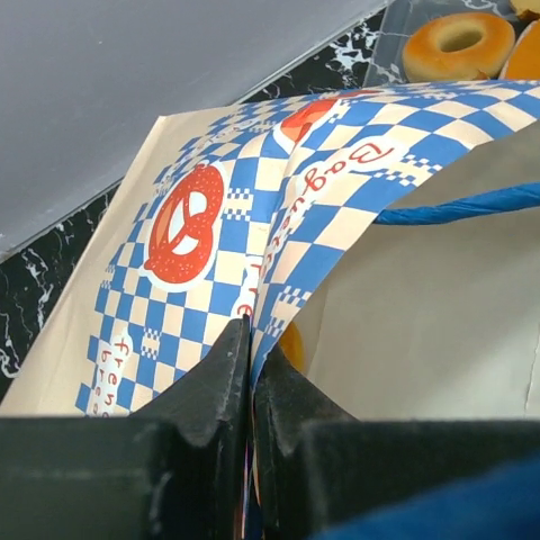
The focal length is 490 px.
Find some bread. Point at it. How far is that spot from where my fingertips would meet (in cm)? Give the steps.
Where the fingertips would meet: pixel (250, 336), depth ≈ 14.9 cm
Bread: pixel (459, 47), depth ≈ 44.6 cm
Forward = object depth - fingertip depth = 44.6 - 14.9 = 29.7 cm
Right of the fingertips ≈ 18.9 cm
Down from the fingertips ≈ -22.9 cm
Total distance = sqrt(forward^2 + right^2 + down^2) = sqrt(29.7^2 + 18.9^2 + (-22.9)^2) = 42.0 cm
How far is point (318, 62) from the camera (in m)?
0.534
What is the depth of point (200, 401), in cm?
8.8
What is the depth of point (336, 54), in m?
0.532
